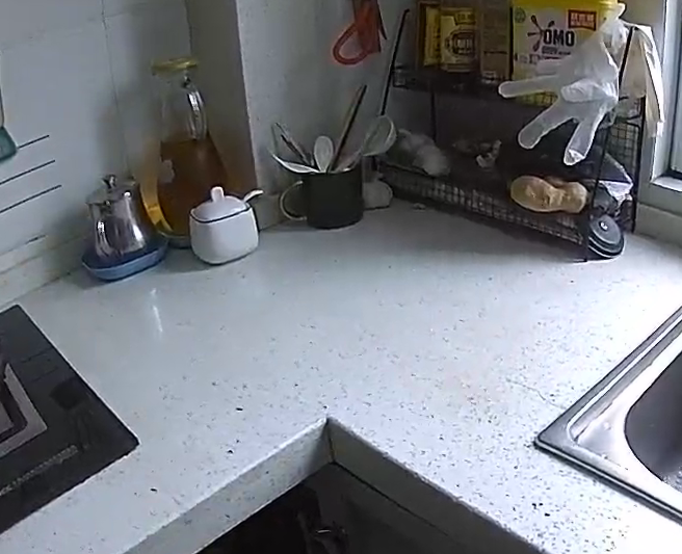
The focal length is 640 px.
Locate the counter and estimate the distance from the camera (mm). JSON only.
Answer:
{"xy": [372, 352], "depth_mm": 616}

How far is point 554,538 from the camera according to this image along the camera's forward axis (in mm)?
386

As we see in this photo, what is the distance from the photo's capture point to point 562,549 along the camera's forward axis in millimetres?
377

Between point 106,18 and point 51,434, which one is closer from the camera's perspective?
point 51,434

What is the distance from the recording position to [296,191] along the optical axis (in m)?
0.917

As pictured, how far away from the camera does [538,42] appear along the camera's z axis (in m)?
0.765

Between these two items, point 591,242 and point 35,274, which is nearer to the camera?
point 591,242

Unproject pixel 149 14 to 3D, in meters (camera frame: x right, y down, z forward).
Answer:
(-0.291, -0.402, 0.872)

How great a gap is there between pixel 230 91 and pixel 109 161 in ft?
0.668

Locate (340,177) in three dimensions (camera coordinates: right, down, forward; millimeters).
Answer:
(-2, -140, 886)

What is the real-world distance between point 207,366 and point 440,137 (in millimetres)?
618

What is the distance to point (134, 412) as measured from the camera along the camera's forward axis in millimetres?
569

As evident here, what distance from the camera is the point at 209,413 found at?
55.7 centimetres

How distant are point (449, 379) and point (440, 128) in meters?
0.589

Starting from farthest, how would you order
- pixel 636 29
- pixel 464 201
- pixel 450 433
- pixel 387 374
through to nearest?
pixel 464 201 > pixel 636 29 > pixel 387 374 > pixel 450 433

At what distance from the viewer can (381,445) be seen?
0.494 metres

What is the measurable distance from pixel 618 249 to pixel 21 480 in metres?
0.725

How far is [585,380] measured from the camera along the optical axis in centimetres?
54.2
